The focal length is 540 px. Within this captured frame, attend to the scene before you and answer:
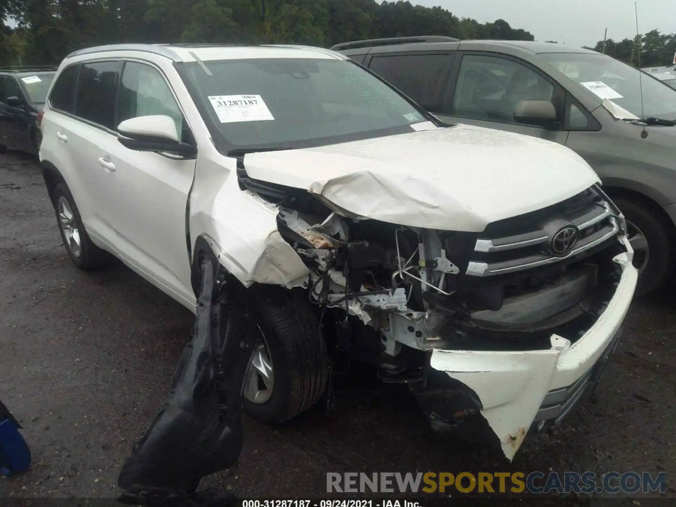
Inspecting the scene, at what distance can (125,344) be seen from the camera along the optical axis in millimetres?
3553

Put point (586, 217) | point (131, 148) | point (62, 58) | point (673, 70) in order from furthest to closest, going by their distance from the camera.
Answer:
point (62, 58) > point (673, 70) > point (131, 148) > point (586, 217)

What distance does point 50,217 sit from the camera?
655 centimetres

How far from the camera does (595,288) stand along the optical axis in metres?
2.53

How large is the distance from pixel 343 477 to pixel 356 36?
4926cm

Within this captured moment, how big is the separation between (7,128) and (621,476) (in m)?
10.8

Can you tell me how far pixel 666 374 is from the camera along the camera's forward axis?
3.10 meters

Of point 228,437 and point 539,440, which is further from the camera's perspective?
point 539,440

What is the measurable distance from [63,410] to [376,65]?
4.10 m

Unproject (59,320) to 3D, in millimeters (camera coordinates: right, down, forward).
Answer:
(-2005, 484, 3908)

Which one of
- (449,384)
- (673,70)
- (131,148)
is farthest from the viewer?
(673,70)

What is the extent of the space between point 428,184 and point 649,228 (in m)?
2.29

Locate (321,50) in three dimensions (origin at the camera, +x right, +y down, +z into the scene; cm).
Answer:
(-12, -146, 390)

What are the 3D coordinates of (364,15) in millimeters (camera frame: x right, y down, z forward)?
(2321, -21104, 48182)

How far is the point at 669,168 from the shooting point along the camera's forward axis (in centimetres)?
348

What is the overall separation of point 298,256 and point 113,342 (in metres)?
2.03

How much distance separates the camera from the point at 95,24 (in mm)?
28280

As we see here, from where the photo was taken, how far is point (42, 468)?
253 cm

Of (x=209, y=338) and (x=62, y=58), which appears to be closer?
(x=209, y=338)

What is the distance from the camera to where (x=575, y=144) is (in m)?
3.89

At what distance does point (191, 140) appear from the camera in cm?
279

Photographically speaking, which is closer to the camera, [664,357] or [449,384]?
[449,384]

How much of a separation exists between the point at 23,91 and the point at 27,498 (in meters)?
8.50
